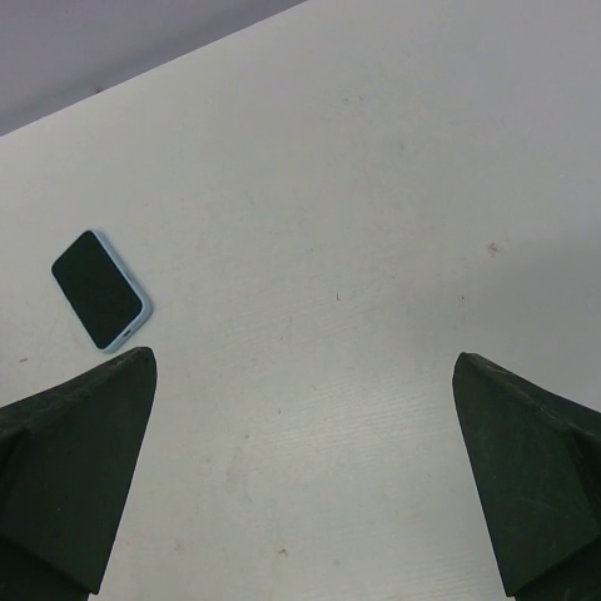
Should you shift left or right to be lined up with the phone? Left
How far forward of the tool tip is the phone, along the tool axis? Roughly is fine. Approximately 258 mm
